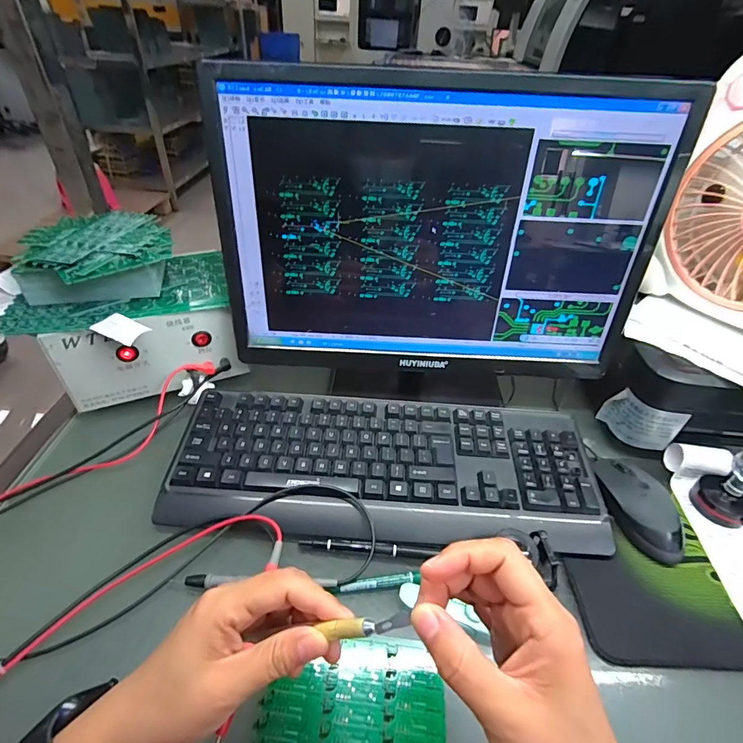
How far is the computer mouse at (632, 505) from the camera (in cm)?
43.4
